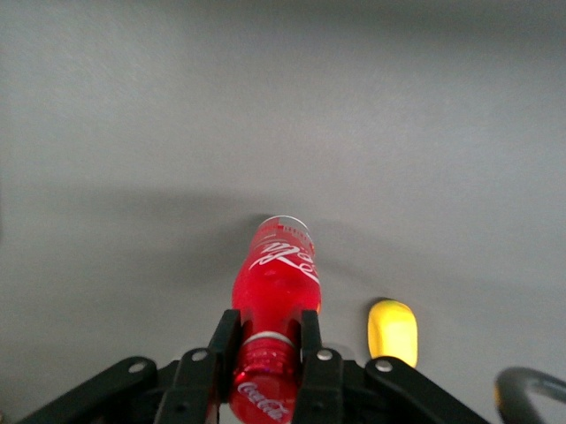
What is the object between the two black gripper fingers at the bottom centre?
It is a red Coke bottle with white lettering.
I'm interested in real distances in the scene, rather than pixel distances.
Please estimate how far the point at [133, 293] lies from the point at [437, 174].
34.7 cm
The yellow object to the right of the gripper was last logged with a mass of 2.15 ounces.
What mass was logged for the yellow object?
2.15 ounces
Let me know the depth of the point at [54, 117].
33.6 cm
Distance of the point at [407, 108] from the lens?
32.6 cm
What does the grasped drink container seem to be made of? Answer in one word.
Plastic
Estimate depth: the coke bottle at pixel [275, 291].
15.1 cm
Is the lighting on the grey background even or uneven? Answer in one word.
Uneven
